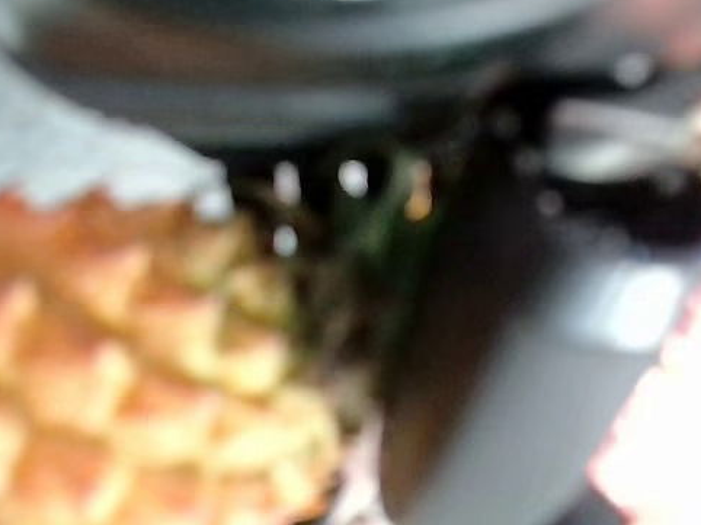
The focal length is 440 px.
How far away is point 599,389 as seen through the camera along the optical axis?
0.174 ft

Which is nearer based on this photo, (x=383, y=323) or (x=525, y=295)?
(x=525, y=295)

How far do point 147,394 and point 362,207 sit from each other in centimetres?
5.4

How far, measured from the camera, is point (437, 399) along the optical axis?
0.218 ft

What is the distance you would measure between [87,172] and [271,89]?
538 mm

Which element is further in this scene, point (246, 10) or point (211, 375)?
point (211, 375)

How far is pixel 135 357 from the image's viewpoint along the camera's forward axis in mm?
74

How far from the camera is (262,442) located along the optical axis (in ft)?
0.265

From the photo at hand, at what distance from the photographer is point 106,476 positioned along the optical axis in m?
0.069

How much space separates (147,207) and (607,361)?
0.275ft

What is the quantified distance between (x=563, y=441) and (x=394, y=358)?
3.4cm

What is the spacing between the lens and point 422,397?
7.0 centimetres

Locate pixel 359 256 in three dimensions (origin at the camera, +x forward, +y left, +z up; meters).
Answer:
(0.094, -0.002, 0.001)

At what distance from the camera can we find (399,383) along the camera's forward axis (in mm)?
79

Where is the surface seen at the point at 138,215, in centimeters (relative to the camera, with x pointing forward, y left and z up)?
(8.7, 4.1, 0.9)

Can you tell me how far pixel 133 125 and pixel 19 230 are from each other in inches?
1.40

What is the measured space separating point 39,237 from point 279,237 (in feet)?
0.141

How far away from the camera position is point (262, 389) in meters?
0.081

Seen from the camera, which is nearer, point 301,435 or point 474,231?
point 474,231

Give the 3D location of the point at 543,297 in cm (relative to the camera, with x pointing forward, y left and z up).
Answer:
(5.0, -2.2, -0.4)

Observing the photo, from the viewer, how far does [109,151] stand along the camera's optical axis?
50.9 cm
